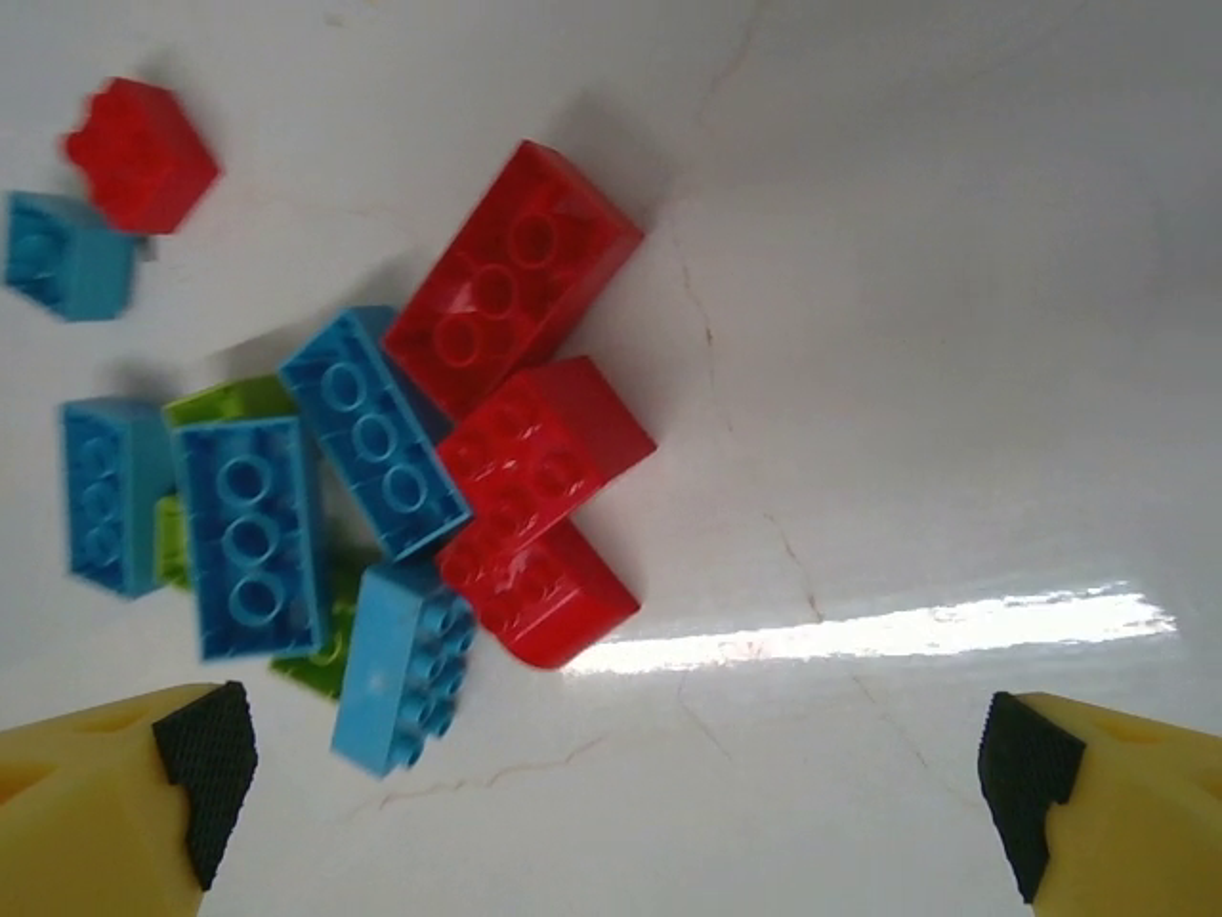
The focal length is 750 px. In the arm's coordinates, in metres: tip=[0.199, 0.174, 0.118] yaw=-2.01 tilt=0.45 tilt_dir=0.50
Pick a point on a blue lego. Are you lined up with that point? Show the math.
Blue lego: pixel (413, 631)
Going straight down, the gripper lands at: (768, 513)
Offset right in the picture ≈ -0.087 m
Offset up in the picture ≈ -0.034 m
Picture right, in the arm's axes = (cos(yaw), sin(yaw)) = (cos(-2.01), sin(-2.01)) = (-0.425, -0.905)
Picture up, in the arm's axes = (-sin(yaw), cos(yaw)) = (0.905, -0.425)
Move = offset right × picture right + offset up × picture up = -0.087 × (-0.425, -0.905) + (-0.034) × (0.905, -0.425) = (0.006, 0.093) m
Goal = tip + move = (0.199, 0.174) + (0.006, 0.093) = (0.205, 0.267) m
Distance to move = √(0.006² + 0.093²) = 0.093 m
Lined up (within 0.02 m)? 0.093 ≥ 0.02, so no
